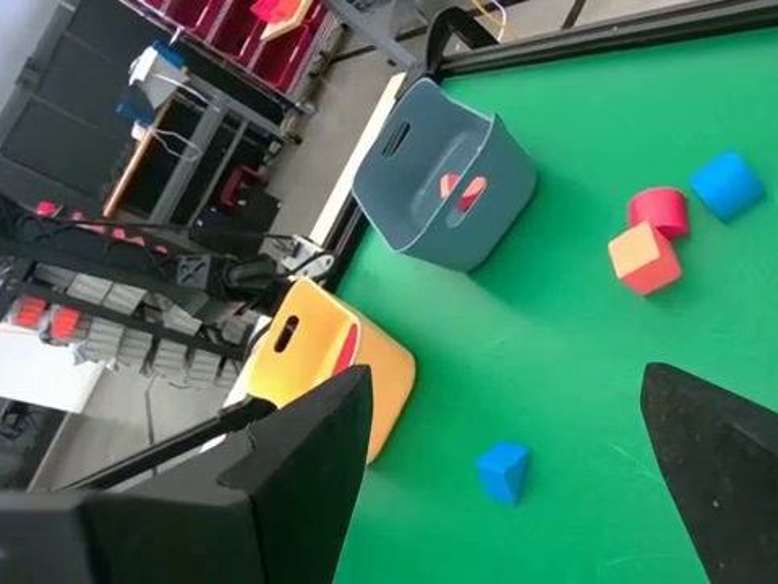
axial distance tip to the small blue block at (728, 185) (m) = 0.216
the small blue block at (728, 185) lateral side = right
